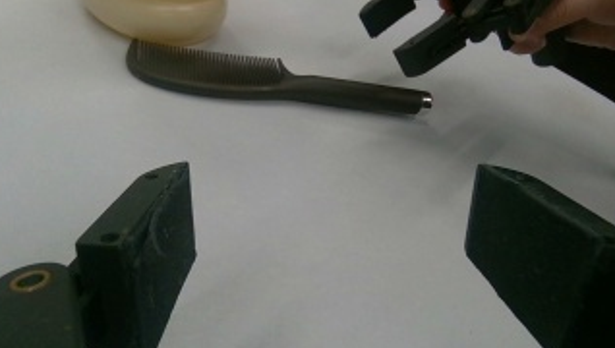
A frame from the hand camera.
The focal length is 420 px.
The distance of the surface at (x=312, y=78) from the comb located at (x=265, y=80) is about 3.5cm.
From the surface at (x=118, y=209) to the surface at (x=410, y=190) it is 22.0cm.
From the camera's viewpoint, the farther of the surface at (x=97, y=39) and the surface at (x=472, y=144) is the surface at (x=472, y=144).
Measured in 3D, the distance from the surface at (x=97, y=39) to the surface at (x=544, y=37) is 29.9cm.
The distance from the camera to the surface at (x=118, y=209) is 7.6cm.
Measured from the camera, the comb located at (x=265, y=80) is 28.7cm away.
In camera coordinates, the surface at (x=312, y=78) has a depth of 30.0cm.
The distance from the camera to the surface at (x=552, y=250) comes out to 8.4cm.
